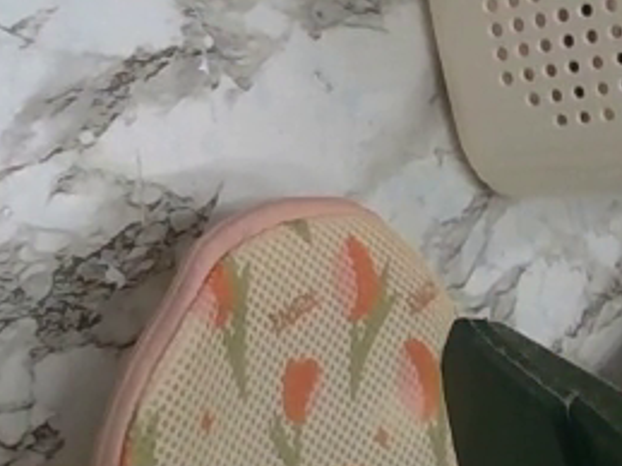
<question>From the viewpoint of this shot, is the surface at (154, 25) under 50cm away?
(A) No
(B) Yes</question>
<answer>(B) Yes</answer>
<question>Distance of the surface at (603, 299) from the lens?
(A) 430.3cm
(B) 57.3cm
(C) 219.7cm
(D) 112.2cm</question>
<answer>(B) 57.3cm</answer>
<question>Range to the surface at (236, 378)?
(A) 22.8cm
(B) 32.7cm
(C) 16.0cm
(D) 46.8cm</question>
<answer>(B) 32.7cm</answer>
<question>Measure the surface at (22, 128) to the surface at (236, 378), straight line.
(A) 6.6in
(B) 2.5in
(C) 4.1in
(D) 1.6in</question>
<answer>(C) 4.1in</answer>
